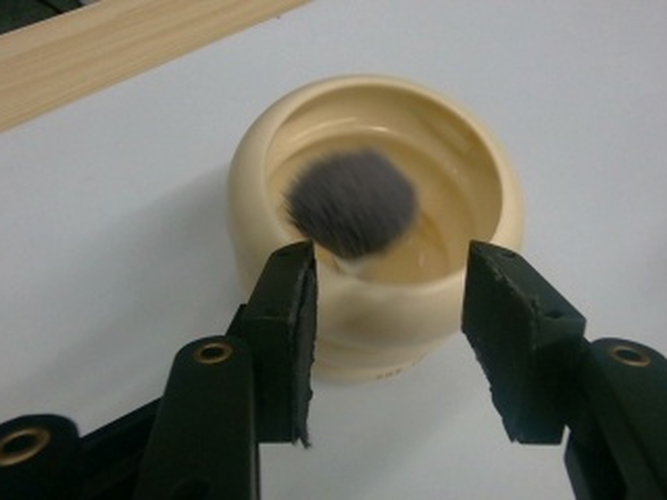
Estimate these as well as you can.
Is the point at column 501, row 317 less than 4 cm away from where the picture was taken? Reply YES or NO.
NO
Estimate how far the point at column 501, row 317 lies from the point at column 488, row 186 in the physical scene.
Roughly 8.4 cm
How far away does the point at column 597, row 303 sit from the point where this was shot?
Roughly 24.4 cm
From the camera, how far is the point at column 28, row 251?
Roughly 22.6 cm
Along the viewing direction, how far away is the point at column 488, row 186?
Roughly 15.7 cm
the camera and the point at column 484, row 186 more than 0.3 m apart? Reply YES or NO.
NO
